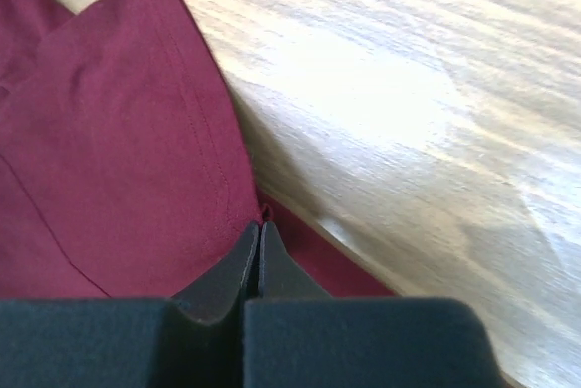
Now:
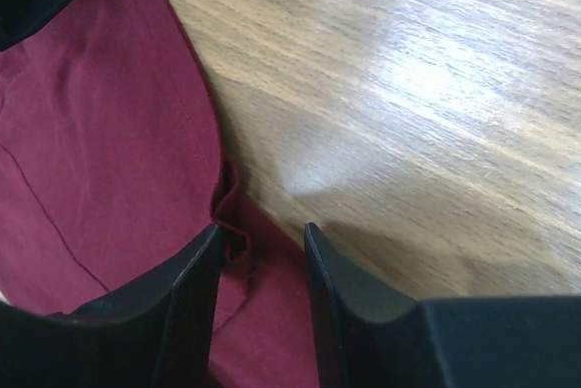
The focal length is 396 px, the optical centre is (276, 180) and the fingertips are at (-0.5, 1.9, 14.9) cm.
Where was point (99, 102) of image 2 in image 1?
[116, 107]
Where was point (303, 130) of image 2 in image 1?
[320, 125]
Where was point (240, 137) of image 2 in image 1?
[261, 133]
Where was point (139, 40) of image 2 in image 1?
[166, 56]
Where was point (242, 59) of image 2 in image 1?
[263, 64]
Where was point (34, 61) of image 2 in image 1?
[44, 67]
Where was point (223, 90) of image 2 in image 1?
[243, 91]
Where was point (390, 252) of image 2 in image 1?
[399, 227]
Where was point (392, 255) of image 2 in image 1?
[400, 230]
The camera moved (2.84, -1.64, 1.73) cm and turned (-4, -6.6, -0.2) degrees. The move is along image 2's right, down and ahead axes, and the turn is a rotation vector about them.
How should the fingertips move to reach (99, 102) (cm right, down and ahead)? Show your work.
Match in image 1: (116, 107)
Lens distortion: small
Corrected for the turn = (116, 107) rotated by (4, 6.6, 0.2) degrees = (165, 81)
Disparity in x = 165 - 99 = 66 px
Pixels from centre = 165 - 276 = -111 px
Depth = (focal length * move right - pixels from centre * move ahead) / disparity = (396 * 2.84 - (-111) * 1.73) / 66 = (1124.64 - (-192.03)) / 66 = 1316.67 / 66 = 19.9 cm
Right of the camera = (x - centre x) * depth / focal length = (99 - 276) * 19.9 / 396 = -8.9 cm
Down from the camera = (y - centre y) * depth / focal length = (102 - 180) * 19.9 / 396 = -3.9 cm
From the fingertips = (right, down, depth) - fingertips = (-8.9, -3.9, 19.9) - (-0.5, 1.9, 14.9) = (-8.4, -5.8, 5.0) cm
Would closing now pinch that exact spot? no
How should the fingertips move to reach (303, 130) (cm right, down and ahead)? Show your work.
Match in image 1: (320, 125)
Lens distortion: small
Corrected for the turn = (320, 125) rotated by (4, 6.6, 0.2) degrees = (368, 95)
Disparity in x = 368 - 303 = 65 px
Pixels from centre = 368 - 276 = 92 px
Depth = (focal length * move right - pixels from centre * move ahead) / disparity = (396 * 2.84 - 92 * 1.73) / 65 = (1124.64 - 159.16) / 65 = 965.48 / 65 = 14.9 cm
Right of the camera = (x - centre x) * depth / focal length = (303 - 276) * 14.9 / 396 = 1.0 cm
Down from the camera = (y - centre y) * depth / focal length = (130 - 180) * 14.9 / 396 = -1.9 cm
From the fingertips = (right, down, depth) - fingertips = (1.0, -1.9, 14.9) - (-0.5, 1.9, 14.9) = (1.5, -3.8, 0.0) cm
Would closing now pinch that exact spot? no
